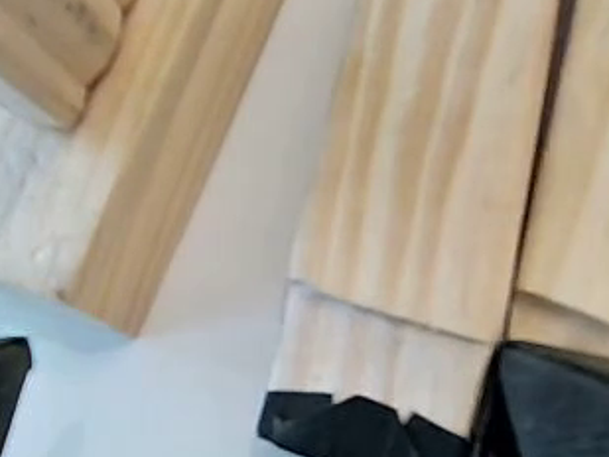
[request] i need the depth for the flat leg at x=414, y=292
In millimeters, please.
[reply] 104 mm
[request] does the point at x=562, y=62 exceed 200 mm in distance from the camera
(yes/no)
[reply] No
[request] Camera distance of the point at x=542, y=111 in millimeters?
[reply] 114 mm
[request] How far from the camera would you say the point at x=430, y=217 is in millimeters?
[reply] 108 mm
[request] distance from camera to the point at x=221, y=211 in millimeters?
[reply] 137 mm
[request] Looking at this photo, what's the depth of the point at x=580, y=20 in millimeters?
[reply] 118 mm
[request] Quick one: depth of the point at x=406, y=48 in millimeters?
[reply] 122 mm
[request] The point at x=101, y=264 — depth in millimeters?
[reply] 111 mm
